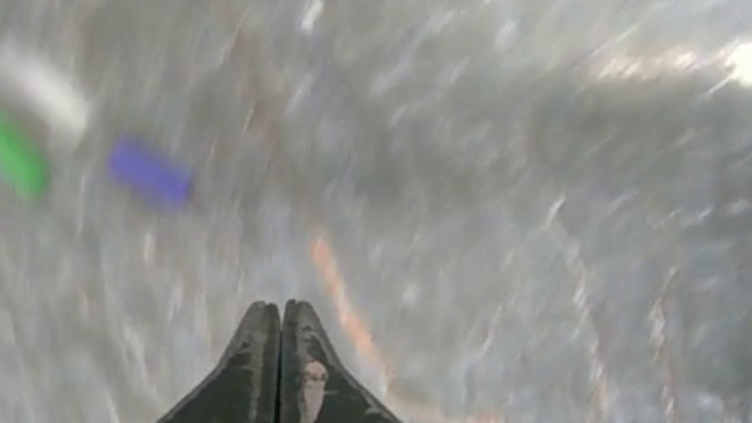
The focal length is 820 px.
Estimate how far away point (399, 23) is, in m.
0.272
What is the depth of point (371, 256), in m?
0.301
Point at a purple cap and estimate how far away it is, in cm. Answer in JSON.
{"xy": [138, 166], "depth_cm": 29.8}
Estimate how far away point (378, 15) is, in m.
0.272
